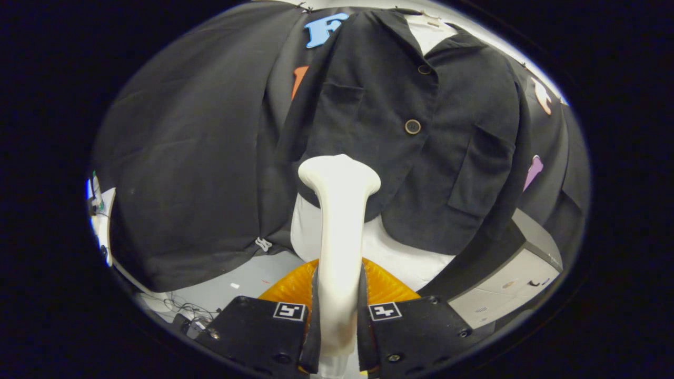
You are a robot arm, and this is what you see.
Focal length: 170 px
- Where along the depth axis is the spot at pixel (362,113), counting from the camera?
- The depth is 0.23 meters.
- Is it more than 0.07 meters from the camera to the steamer at (339,220)? (yes/no)
- yes
- Give the depth of the spot at pixel (459,87) relative to the camera.
- It's roughly 0.16 meters from the lens.
- Say which is nearer to the lens: the spot at pixel (467,223) or the spot at pixel (337,226).
- Pretty sure it's the spot at pixel (337,226).
- From where this photo was taken, how far away is the spot at pixel (384,187)?
- Looks like 0.25 meters.
- How far from the camera would you say the spot at pixel (331,239) is?
- 0.12 meters from the camera.
- Along the viewing direction, how far away is the spot at pixel (350,265)?
- It's 0.11 meters away.
- Length of the straight line joining the spot at pixel (459,87) and the steamer at (339,220)?
- Around 0.29 meters, point to point.
